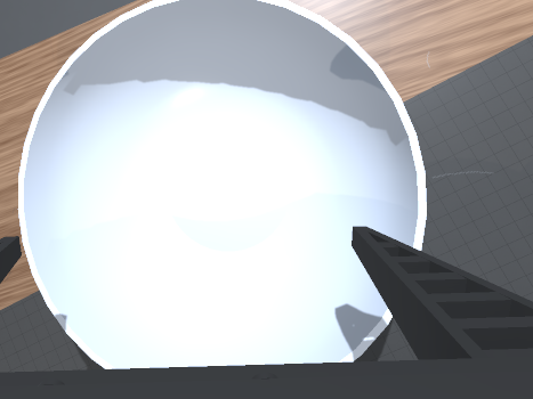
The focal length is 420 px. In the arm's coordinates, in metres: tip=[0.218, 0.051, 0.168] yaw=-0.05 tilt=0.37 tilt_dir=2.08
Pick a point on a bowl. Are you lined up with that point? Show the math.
Bowl: at (217, 186)
Going straight down, the gripper lands at: (232, 211)
Error right in the picture ~ -0.009 m
Error up in the picture ~ 0.014 m
Picture right, in the arm's axes = (cos(yaw), sin(yaw)) = (cos(-0.05), sin(-0.05)) = (0.999, -0.050)
Picture up, in the arm's axes = (-sin(yaw), cos(yaw)) = (0.050, 0.999)
Move = error right * picture right + error up * picture up = -0.009 * (0.999, -0.050) + 0.014 * (0.050, 0.999) = (-0.008, 0.014) m
New position = tip + move = (0.218, 0.051) + (-0.008, 0.014) = (0.210, 0.065) m
Length of the move = sqrt((-0.008)**2 + 0.014**2) = 0.016 m
Lined up (within 0.02 m)? 0.016 < 0.02, so yes
